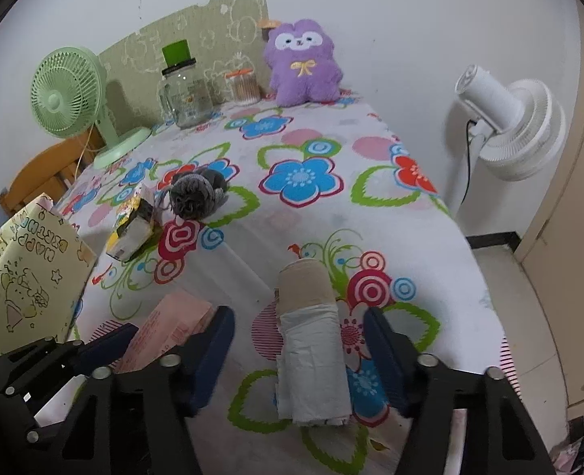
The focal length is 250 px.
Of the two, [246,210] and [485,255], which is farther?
[485,255]

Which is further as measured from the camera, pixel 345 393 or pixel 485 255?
pixel 485 255

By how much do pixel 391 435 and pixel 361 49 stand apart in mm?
650

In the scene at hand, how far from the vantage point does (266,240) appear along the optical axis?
0.613ft

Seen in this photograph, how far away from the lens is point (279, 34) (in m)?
0.377

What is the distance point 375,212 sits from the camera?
7.49 inches

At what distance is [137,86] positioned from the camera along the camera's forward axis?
0.473m

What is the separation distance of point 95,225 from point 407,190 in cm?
37.8

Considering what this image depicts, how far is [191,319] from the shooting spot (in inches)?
5.50

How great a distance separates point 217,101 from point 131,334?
0.575 m

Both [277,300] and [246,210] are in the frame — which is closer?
[277,300]

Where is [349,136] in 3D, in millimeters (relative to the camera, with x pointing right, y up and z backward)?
(72, 128, -291)

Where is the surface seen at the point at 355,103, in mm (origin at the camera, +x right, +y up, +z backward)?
(112, 239, -388)

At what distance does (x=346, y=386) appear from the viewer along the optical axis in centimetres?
9.7

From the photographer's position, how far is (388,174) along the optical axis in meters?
0.225

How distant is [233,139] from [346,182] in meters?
0.204

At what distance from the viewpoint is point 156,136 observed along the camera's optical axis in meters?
0.471

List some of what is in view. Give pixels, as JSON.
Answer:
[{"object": "white fan", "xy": [510, 128]}]
